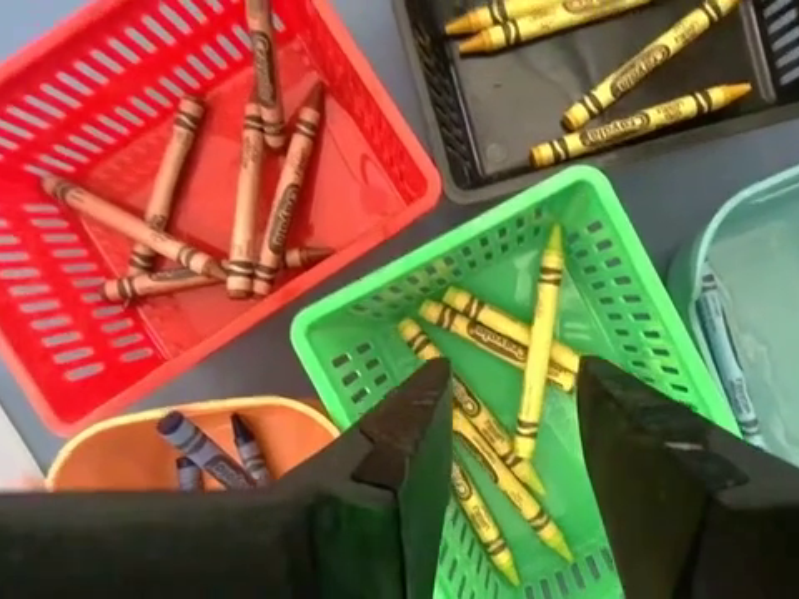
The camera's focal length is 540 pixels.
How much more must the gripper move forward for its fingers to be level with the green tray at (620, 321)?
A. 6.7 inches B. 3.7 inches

B

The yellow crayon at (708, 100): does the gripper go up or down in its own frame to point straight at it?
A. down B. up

B

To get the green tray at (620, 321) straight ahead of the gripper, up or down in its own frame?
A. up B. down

B

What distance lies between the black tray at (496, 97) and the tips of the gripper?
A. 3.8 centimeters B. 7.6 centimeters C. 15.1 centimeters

C

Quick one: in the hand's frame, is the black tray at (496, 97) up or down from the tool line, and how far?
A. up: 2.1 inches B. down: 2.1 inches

A

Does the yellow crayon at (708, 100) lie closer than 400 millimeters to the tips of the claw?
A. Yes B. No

A

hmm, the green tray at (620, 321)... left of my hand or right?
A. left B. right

B

